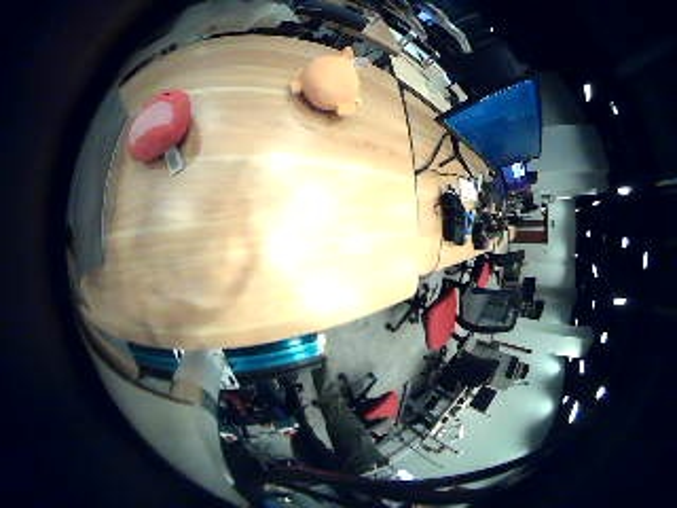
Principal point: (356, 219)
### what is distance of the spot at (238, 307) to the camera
203 millimetres.

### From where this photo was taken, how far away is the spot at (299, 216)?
263 millimetres.

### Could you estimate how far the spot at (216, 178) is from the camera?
191 millimetres.

